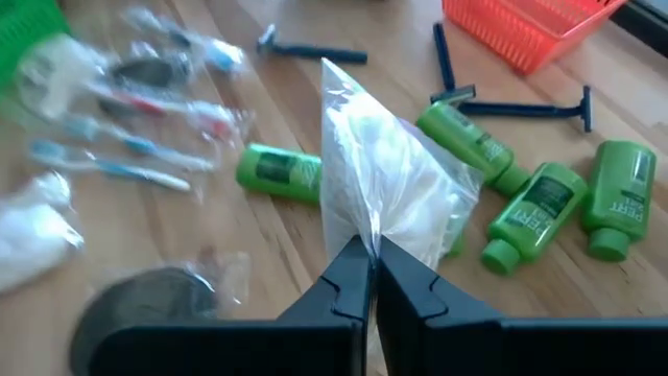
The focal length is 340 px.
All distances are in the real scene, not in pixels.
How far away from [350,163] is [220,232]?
7.85 inches

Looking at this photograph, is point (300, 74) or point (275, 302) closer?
point (275, 302)

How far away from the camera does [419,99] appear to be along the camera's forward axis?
324 mm

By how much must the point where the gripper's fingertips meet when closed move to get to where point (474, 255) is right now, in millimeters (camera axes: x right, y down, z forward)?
(89, 32, 142)

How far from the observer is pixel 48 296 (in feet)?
0.819

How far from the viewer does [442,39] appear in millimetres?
350

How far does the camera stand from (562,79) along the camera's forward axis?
328 millimetres

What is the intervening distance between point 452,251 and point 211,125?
9.14 inches

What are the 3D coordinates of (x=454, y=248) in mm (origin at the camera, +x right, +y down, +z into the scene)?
(82, 44, 243)

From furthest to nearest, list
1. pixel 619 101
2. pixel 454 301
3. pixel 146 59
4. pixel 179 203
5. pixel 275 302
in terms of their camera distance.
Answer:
pixel 146 59
pixel 619 101
pixel 179 203
pixel 275 302
pixel 454 301

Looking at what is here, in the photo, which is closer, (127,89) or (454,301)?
(454,301)

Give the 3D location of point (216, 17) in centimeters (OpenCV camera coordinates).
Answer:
(-14.8, -20.2, 39.9)

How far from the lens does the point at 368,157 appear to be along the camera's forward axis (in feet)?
0.335

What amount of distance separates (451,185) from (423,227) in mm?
16

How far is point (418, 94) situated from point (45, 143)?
35.4 centimetres

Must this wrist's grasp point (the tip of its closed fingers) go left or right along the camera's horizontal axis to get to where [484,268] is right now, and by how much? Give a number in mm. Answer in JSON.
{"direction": "right", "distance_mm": 95}

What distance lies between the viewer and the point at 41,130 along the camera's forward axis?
32.4cm

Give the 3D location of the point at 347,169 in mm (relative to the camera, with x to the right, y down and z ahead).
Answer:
(2, -5, 100)

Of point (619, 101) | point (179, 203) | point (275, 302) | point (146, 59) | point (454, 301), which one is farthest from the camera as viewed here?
point (146, 59)

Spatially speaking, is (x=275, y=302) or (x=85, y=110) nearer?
(x=275, y=302)

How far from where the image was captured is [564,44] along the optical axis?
12.01 inches

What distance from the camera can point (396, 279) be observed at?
0.241ft

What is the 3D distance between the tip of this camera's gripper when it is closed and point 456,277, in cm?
16.1

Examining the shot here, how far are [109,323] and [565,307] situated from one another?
0.315m

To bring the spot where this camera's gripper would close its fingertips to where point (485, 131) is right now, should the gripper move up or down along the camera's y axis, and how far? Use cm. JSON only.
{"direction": "up", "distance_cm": 6.4}

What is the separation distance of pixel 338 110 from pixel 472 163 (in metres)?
0.190

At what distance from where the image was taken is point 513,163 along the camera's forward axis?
26.1 cm
